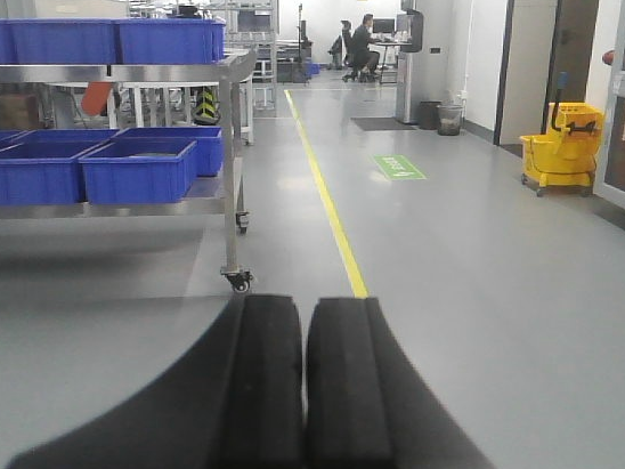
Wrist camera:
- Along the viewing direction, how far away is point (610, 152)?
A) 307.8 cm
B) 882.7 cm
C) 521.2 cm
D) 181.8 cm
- A
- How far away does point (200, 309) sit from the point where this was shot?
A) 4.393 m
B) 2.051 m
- B
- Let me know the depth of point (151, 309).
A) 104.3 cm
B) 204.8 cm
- B
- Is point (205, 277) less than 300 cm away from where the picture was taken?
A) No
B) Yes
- B
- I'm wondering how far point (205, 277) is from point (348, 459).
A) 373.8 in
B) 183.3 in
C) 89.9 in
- C
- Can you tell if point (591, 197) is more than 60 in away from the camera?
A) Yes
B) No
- A
